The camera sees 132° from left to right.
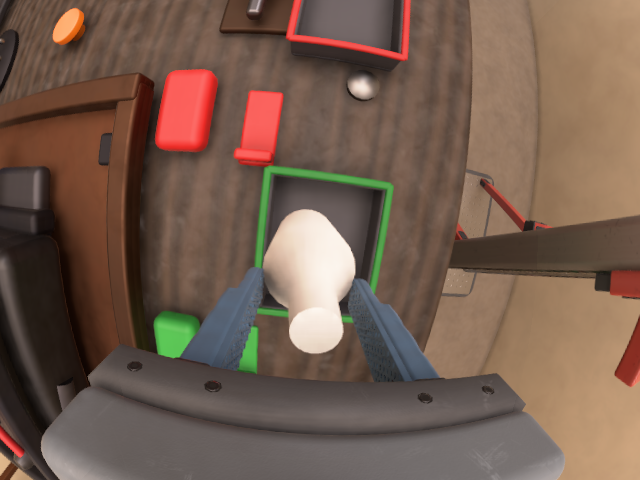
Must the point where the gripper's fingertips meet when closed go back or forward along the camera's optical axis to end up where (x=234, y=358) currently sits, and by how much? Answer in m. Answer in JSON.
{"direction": "back", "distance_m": 0.096}

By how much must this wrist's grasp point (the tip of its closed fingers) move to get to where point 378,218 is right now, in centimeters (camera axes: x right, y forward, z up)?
(9.8, 20.5, 6.9)

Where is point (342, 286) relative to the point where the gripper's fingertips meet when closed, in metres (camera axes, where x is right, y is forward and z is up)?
(0.024, -0.033, 0.007)

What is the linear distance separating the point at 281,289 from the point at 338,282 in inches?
1.37

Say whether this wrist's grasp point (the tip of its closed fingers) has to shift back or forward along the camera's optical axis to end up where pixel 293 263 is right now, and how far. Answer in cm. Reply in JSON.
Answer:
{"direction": "back", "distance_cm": 3.8}

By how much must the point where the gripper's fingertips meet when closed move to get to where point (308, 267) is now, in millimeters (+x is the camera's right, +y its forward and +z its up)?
(3, -45, 20)

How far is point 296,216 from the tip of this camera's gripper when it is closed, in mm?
86

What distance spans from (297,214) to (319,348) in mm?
181

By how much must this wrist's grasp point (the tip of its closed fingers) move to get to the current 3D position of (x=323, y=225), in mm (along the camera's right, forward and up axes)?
(12, 5, 47)

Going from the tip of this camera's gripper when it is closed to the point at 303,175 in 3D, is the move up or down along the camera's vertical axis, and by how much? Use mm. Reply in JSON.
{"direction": "up", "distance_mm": 127}

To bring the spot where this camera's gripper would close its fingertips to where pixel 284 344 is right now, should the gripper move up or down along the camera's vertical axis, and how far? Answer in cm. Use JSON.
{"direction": "down", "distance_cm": 16.9}

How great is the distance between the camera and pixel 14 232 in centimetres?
30.6

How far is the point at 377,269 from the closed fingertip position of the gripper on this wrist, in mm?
236

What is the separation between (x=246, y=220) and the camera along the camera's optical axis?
462mm

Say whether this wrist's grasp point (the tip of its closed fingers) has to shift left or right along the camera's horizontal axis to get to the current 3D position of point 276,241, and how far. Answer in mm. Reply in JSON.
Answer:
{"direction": "left", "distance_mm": 21}

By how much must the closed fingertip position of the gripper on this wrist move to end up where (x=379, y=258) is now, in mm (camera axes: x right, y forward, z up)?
(101, 211, 8)

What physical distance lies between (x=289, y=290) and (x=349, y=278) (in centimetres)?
5.3

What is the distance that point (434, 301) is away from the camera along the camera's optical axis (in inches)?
20.41

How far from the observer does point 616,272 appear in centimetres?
20.3

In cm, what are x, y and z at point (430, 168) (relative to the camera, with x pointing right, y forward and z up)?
(20.0, 46.4, 13.0)
